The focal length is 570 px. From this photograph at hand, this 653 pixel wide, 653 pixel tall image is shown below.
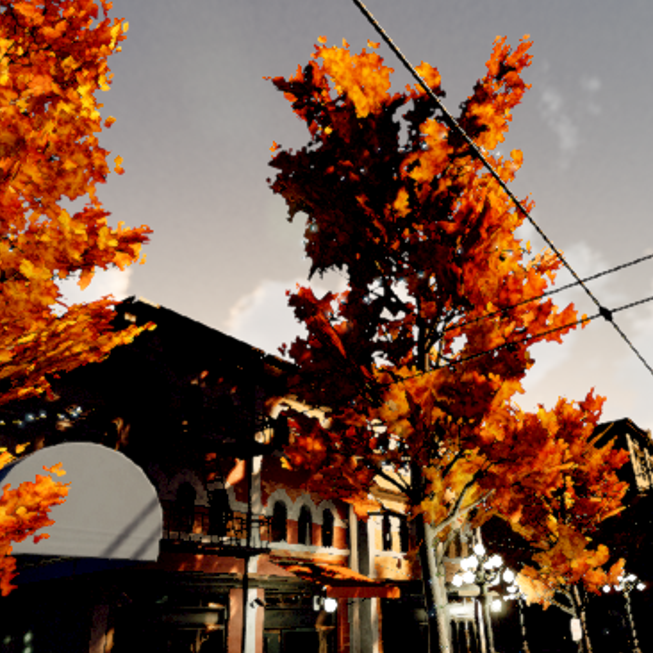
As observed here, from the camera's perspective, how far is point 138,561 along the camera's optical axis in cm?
716

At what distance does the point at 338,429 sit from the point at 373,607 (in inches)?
218

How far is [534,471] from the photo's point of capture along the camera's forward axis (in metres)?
12.7

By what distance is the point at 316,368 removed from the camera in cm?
1273

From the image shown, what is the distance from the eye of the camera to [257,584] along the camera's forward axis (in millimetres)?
13660

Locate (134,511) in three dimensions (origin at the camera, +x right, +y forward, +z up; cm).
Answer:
(-228, 691, -225)

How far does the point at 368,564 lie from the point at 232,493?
5075 mm

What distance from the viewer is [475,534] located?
21651 millimetres

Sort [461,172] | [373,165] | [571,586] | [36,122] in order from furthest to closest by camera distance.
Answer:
[571,586] > [461,172] > [373,165] > [36,122]

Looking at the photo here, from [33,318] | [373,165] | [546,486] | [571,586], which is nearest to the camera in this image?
[33,318]

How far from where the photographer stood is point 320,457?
36.3 feet

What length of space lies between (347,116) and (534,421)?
8468mm

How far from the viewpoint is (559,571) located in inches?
708

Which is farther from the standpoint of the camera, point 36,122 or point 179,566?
point 179,566

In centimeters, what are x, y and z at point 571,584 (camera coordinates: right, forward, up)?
(880, 1883, -924)

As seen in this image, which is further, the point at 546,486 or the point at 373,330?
the point at 373,330

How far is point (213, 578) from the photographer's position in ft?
42.6

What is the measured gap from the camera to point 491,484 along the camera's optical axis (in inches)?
442

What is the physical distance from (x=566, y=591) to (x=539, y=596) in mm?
1240

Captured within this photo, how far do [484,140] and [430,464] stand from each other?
932 centimetres

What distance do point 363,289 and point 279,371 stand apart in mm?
3488

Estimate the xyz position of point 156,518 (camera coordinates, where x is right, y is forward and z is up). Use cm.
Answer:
(-208, 708, -240)

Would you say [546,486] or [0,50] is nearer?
[0,50]
